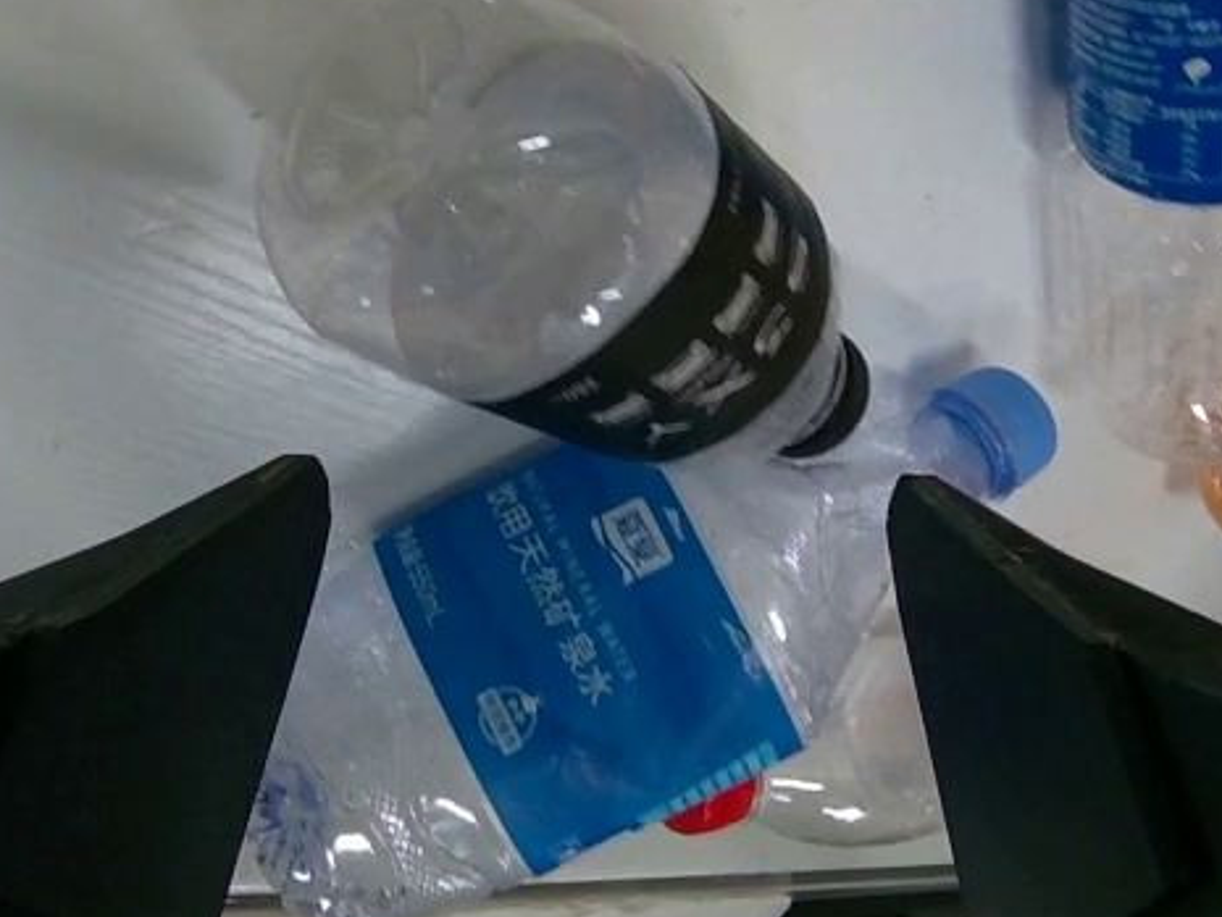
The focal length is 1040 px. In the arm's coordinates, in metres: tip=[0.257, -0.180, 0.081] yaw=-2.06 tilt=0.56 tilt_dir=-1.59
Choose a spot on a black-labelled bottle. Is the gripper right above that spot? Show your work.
Black-labelled bottle: at (566, 243)
Where the gripper would land: (562, 432)
Offset right in the image: about 0.000 m
Offset up in the image: about 0.035 m
Image right, in the arm's axes = (cos(yaw), sin(yaw)) = (cos(-2.06), sin(-2.06)) = (-0.470, -0.883)
Image up, in the arm's axes = (-sin(yaw), cos(yaw)) = (0.883, -0.470)
Move = offset right * image right + offset up * image up = 0.000 * (-0.470, -0.883) + 0.035 * (0.883, -0.470) = (0.031, -0.016) m
Goal = tip + move = (0.257, -0.180) + (0.031, -0.016) = (0.288, -0.196) m
Length of the move = sqrt(0.031^2 + (-0.016)^2) = 0.035 m
Lined up (within 0.02 m)? 0.035 >= 0.02, so no
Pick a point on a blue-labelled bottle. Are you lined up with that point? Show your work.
Blue-labelled bottle: at (595, 666)
Where the gripper would land: (562, 432)
Offset right in the image: about 0.007 m
Offset up in the image: about -0.071 m
Image right, in the arm's axes = (cos(yaw), sin(yaw)) = (cos(-2.06), sin(-2.06)) = (-0.470, -0.883)
Image up, in the arm's axes = (-sin(yaw), cos(yaw)) = (0.883, -0.470)
Move = offset right * image right + offset up * image up = 0.007 * (-0.470, -0.883) + (-0.071) * (0.883, -0.470) = (-0.066, 0.027) m
Goal = tip + move = (0.257, -0.180) + (-0.066, 0.027) = (0.191, -0.153) m
Length of the move = sqrt((-0.066)^2 + 0.027^2) = 0.071 m
Lined up (within 0.02 m)? 0.071 >= 0.02, so no
